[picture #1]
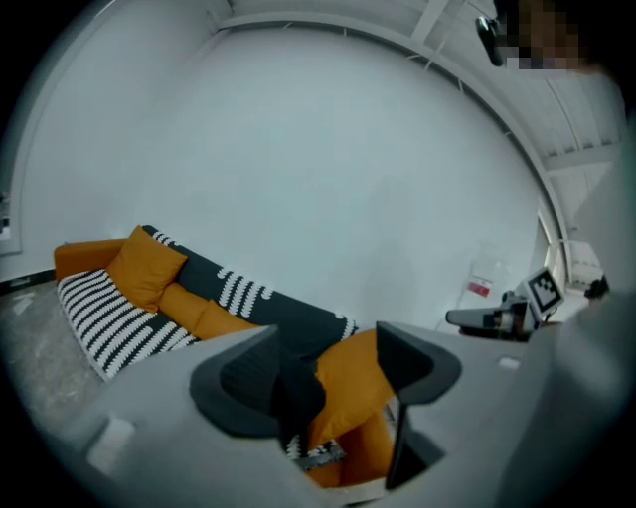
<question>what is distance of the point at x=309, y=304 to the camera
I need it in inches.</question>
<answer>approx. 29.9 inches</answer>
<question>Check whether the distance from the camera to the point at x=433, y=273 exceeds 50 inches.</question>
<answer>no</answer>
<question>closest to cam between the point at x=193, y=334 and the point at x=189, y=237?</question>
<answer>the point at x=193, y=334</answer>
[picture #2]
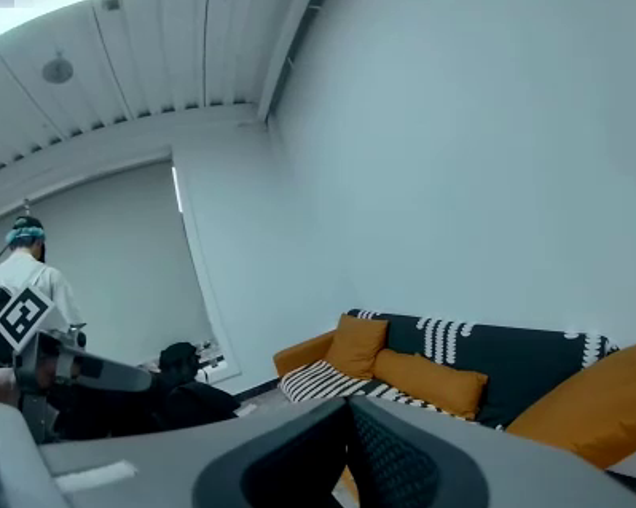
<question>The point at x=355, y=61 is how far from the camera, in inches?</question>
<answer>approx. 45.3 inches</answer>
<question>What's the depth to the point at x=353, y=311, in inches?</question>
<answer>approx. 66.2 inches</answer>
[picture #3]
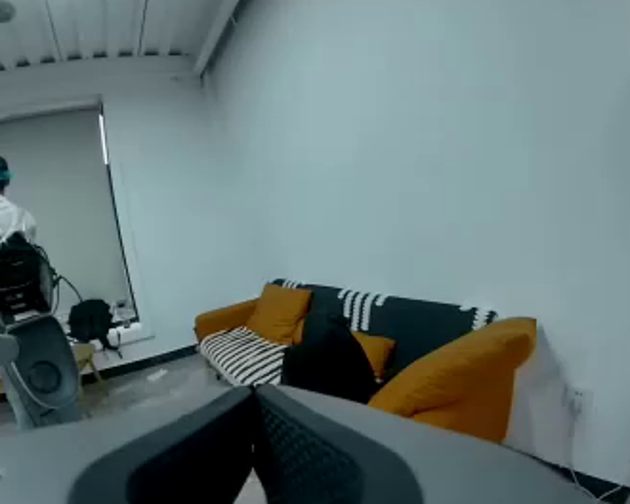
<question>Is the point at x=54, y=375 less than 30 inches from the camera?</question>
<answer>no</answer>
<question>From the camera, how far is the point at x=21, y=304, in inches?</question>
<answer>approx. 37.9 inches</answer>
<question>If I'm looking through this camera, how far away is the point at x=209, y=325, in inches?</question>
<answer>approx. 72.7 inches</answer>
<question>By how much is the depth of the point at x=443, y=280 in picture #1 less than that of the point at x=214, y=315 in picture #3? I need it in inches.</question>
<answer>42.9 inches</answer>
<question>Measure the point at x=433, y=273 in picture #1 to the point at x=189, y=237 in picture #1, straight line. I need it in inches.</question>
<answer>approx. 57.8 inches</answer>
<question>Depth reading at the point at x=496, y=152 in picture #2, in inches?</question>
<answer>approx. 25.2 inches</answer>
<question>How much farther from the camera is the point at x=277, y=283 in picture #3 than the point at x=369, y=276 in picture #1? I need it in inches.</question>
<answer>51.4 inches</answer>
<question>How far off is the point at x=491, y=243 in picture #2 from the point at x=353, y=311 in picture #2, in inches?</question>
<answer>approx. 44.5 inches</answer>
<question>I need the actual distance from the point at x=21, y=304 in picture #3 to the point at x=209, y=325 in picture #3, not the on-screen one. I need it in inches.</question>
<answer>approx. 45.6 inches</answer>
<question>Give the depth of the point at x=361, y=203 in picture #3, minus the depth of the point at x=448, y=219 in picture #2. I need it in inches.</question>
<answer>20.0 inches</answer>
